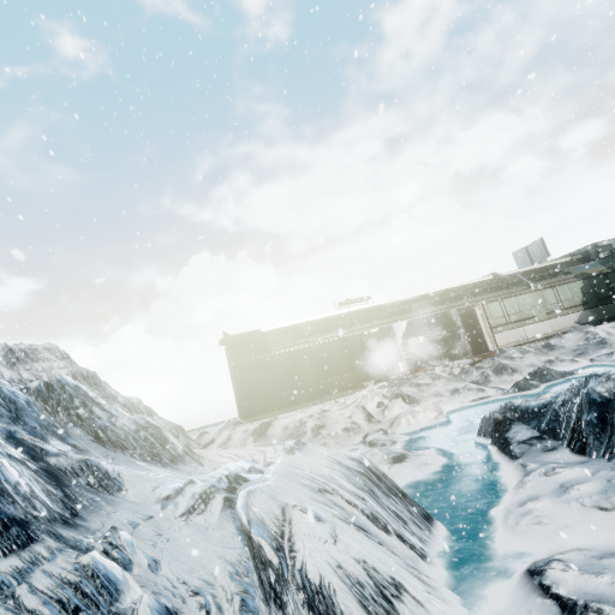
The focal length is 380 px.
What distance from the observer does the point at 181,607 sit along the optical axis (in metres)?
4.25

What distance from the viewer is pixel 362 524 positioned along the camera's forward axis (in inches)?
192

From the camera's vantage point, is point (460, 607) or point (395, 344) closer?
point (460, 607)

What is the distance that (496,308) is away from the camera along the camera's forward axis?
2202 cm

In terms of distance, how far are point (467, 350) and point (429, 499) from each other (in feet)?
50.4

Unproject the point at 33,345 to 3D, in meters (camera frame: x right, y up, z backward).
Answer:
(-9.29, -1.28, -12.90)

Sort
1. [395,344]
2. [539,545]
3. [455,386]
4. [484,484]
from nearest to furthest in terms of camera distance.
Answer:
[539,545], [484,484], [455,386], [395,344]

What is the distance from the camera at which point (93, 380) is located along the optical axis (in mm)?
12852

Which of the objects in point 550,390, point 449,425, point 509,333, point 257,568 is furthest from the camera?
point 509,333

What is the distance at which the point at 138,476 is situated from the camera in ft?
22.2

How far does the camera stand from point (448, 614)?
12.9ft

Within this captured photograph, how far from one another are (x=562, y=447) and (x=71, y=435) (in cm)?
950

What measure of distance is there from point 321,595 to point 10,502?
3.97 m

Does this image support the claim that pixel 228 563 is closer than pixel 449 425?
Yes

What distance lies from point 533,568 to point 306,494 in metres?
2.46

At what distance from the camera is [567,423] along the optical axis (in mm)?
7441

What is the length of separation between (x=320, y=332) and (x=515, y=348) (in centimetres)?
1174

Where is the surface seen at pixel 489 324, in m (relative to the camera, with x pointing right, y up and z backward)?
(10.19, -0.97, -21.84)

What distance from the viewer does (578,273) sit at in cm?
2405

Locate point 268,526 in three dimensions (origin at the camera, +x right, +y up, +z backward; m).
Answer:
(-0.43, -2.38, -4.29)

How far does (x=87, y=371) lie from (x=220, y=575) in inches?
413

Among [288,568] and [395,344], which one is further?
[395,344]

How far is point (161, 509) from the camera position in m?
5.81
